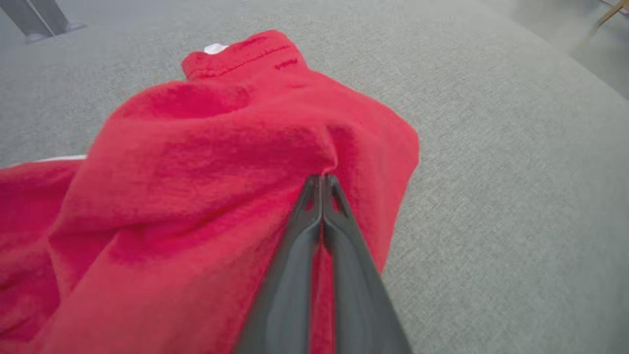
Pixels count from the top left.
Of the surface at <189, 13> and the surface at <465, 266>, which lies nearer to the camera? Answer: Pretty sure it's the surface at <465, 266>.
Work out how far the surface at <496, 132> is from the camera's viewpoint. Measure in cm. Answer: I'd say 19.2 cm.
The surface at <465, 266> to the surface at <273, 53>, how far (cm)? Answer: About 19.3 cm.
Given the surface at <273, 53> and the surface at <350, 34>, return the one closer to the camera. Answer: That would be the surface at <273, 53>.
